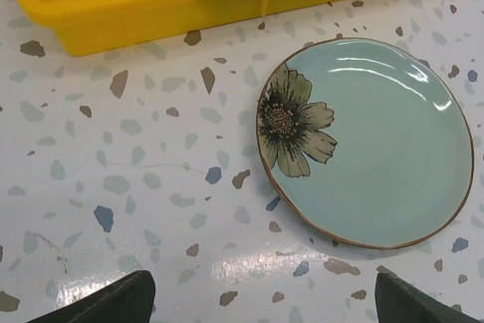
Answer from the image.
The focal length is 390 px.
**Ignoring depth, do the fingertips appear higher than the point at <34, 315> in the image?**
yes

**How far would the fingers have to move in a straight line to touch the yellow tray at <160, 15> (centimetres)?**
26.5 centimetres

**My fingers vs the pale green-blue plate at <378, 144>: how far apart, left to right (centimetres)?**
9.6 centimetres right

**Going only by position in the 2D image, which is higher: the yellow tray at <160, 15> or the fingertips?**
the yellow tray at <160, 15>

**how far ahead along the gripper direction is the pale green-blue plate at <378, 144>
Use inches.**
8.1 inches

